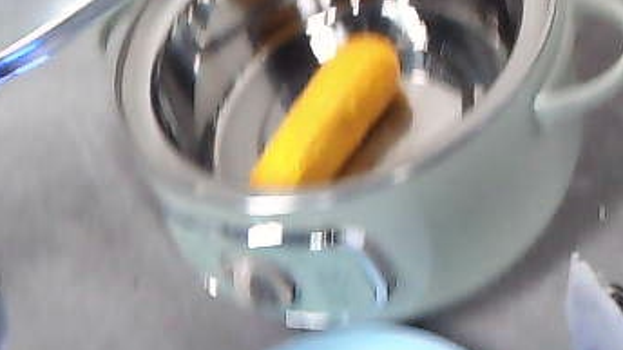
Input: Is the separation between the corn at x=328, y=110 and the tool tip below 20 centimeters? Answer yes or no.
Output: no
